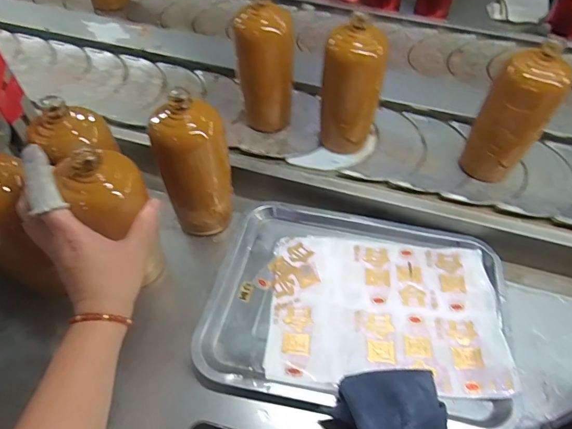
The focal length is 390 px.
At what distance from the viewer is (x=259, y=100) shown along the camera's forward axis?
0.612 metres

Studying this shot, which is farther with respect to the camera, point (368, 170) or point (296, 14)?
point (296, 14)

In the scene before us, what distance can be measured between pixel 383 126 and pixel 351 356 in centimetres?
39.0

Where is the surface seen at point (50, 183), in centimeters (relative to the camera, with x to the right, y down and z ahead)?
(-20.5, -2.5, 35.7)

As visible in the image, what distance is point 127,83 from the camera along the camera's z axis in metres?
0.738

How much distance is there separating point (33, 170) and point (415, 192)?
0.451 metres

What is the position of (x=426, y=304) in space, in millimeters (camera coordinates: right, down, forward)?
(176, 114, 473)

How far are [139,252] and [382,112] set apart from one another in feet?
1.501

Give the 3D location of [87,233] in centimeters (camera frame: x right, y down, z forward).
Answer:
(-18.0, 1.9, 36.8)

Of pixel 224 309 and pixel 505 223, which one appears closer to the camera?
pixel 224 309

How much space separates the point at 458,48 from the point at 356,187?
0.452 m

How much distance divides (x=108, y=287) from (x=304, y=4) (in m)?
0.774

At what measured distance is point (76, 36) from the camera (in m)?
0.818

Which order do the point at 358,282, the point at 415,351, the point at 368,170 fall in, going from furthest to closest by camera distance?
the point at 368,170
the point at 358,282
the point at 415,351

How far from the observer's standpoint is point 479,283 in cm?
49.0

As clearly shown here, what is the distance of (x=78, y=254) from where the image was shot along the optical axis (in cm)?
36.2

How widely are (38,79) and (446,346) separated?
0.805 meters

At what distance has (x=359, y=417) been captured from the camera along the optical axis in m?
0.336

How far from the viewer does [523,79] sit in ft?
1.523

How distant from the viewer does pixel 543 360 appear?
0.429 meters

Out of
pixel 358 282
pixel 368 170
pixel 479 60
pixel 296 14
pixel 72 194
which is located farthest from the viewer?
pixel 296 14

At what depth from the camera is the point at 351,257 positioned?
1.706ft
